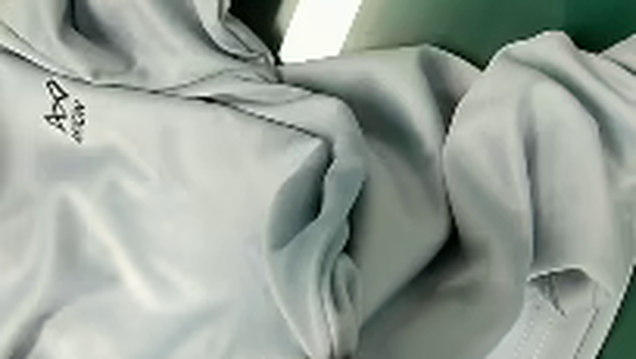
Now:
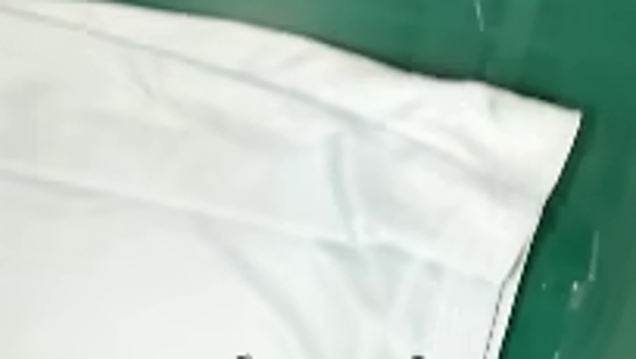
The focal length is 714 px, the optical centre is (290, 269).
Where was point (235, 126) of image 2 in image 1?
out of view
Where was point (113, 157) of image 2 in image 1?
out of view
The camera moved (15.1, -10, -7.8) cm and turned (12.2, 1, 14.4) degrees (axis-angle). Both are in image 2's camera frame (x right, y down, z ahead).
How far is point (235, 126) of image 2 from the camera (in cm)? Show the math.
Same point in image 1: out of view, so can't triangulate
Depth ≈ 30.9 cm
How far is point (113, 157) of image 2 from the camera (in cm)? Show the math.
Same point in image 1: out of view, so can't triangulate
Depth ≈ 32.7 cm
